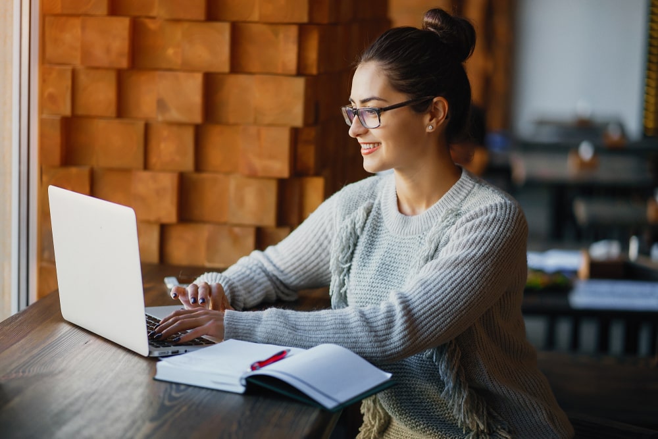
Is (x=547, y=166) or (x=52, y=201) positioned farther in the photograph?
(x=547, y=166)

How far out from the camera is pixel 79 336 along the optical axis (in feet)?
5.28

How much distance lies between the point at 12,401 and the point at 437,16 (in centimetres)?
118

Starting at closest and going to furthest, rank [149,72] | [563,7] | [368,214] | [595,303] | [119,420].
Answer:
[119,420] → [368,214] → [149,72] → [595,303] → [563,7]

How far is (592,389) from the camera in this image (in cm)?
266

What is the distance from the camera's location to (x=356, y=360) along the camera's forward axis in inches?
55.4

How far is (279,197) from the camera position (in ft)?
7.60

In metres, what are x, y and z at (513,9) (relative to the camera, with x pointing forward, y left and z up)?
(10.16, -2.28, 2.59)

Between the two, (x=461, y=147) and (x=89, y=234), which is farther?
(x=461, y=147)

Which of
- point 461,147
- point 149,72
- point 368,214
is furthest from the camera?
point 461,147

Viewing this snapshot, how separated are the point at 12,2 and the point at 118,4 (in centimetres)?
28

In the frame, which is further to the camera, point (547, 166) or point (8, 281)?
point (547, 166)

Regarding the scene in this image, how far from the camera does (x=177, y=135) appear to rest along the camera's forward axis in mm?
2281

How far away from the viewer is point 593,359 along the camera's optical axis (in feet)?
9.95

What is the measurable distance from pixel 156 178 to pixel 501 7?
8233mm

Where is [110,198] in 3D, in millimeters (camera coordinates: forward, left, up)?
(2348, 625, 60)

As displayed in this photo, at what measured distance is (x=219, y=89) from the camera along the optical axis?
7.40 ft

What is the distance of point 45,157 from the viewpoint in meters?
2.31

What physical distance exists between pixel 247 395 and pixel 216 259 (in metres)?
1.05

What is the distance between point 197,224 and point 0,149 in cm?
56

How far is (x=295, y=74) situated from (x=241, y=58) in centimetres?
16

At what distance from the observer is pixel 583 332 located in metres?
4.96

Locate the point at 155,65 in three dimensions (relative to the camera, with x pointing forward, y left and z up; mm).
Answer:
(2252, 475, 422)
